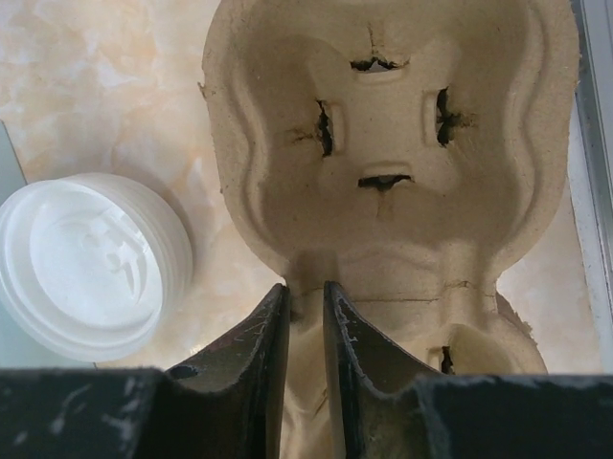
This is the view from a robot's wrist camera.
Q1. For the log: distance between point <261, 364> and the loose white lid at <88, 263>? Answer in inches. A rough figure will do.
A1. 6

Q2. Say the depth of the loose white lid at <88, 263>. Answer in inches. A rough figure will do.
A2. 8

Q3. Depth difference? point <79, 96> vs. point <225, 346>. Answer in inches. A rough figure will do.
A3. 5

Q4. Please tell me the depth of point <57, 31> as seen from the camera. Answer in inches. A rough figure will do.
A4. 8

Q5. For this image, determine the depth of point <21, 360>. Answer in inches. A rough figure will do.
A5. 8

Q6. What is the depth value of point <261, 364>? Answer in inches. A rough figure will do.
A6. 3

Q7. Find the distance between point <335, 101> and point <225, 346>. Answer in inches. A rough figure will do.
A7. 4

